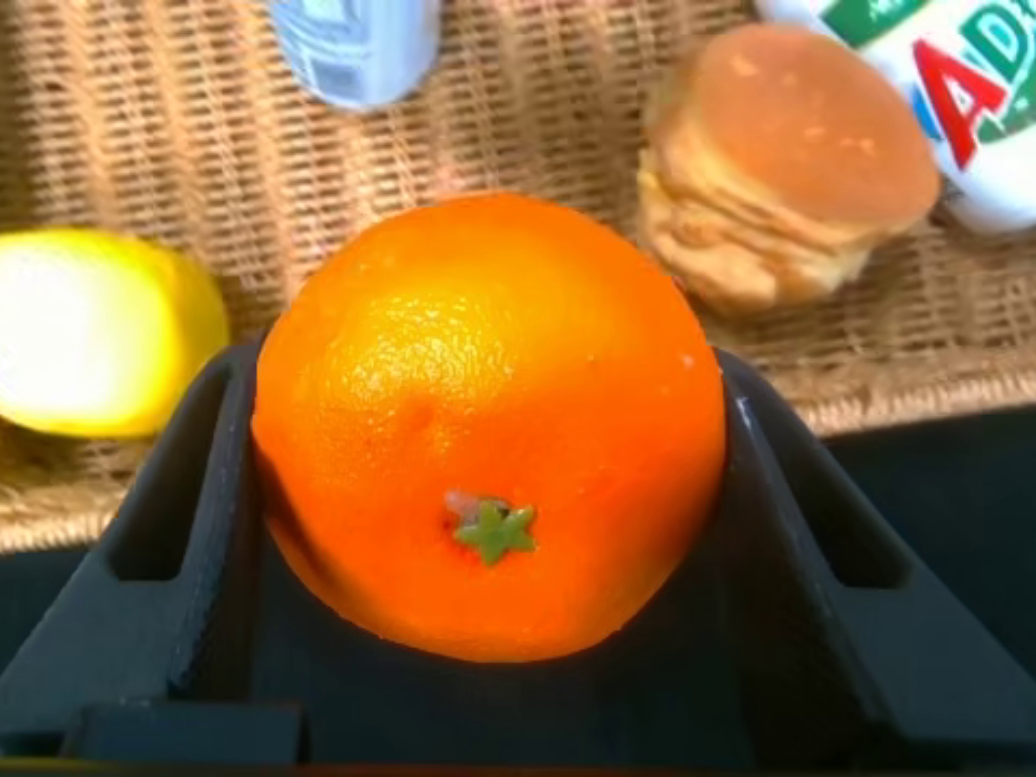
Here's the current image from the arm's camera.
**Could you tell me the width of the orange?**
6.6 cm

**What's the depth of the orange in this frame?**
8.8 cm

**How far back from the lens is the blue-capped bottle at pixel (359, 44)?**
18.2 cm

